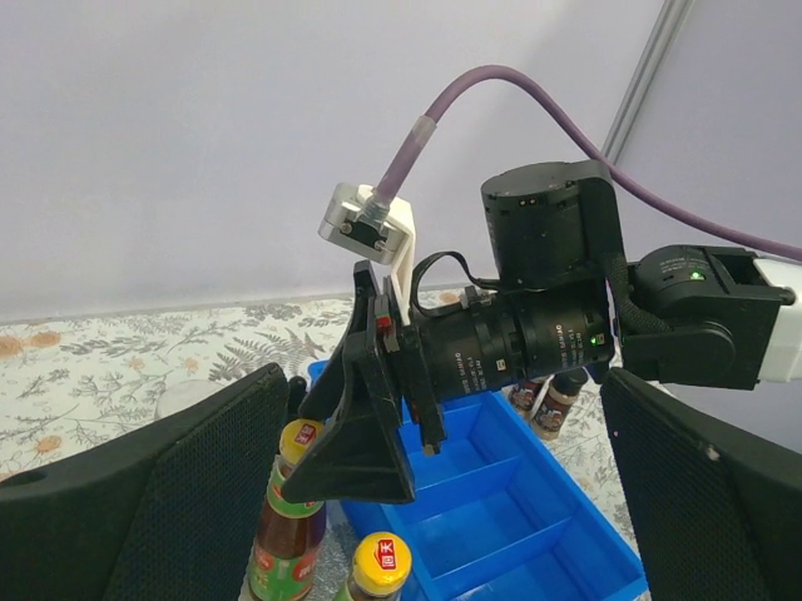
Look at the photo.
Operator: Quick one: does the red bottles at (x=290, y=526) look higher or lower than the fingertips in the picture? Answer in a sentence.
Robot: The red bottles at (x=290, y=526) is lower in the picture.
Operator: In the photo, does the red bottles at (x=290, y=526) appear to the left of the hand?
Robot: Yep.
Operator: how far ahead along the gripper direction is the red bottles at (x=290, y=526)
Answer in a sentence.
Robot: The fingertips would come level with the red bottles at (x=290, y=526) after a forward move of 45 mm.
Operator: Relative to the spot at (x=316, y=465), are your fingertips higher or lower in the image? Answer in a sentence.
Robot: The fingertips are higher in the image.
